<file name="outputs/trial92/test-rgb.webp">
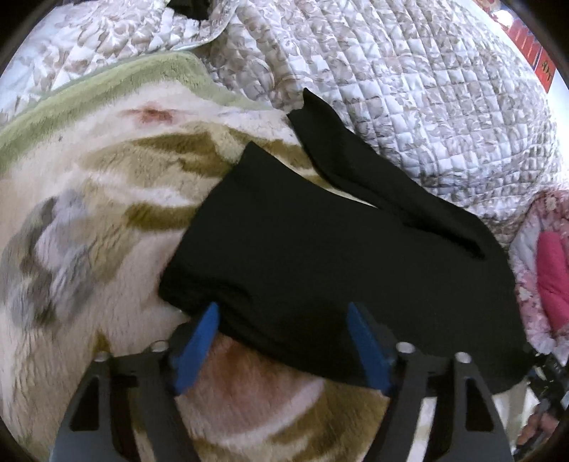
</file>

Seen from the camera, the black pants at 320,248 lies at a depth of 14.5 cm.
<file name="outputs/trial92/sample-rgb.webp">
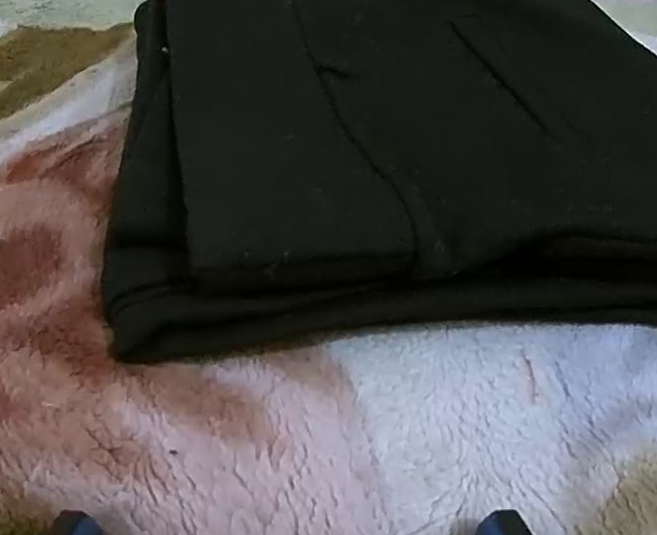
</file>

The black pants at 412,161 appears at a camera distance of 15.8 cm.
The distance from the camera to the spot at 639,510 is 11.4 cm.
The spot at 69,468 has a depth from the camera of 11.1 cm.
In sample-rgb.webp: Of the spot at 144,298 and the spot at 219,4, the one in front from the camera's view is the spot at 144,298.
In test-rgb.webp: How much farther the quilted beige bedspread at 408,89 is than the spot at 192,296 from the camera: 15.4 cm.
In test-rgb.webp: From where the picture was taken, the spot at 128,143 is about 11.2 cm away.
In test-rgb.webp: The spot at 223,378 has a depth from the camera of 9.3 cm.
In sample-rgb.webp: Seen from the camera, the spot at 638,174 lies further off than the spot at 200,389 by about 3.3 cm.
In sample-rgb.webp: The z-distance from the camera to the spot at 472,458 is 12.3 cm.
